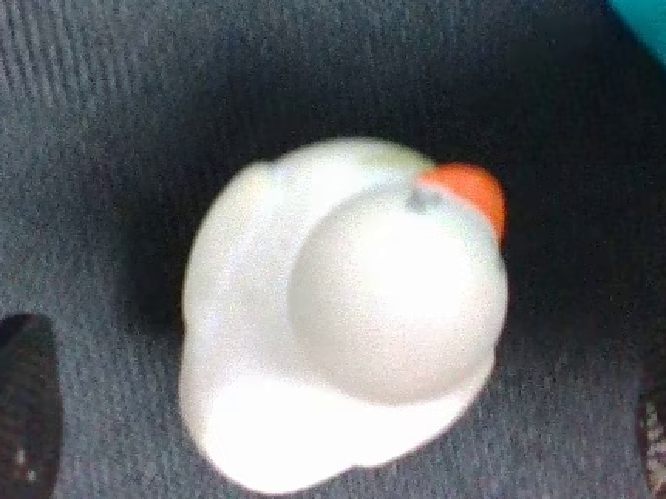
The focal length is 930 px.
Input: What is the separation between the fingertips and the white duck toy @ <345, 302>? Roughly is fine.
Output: 2 cm
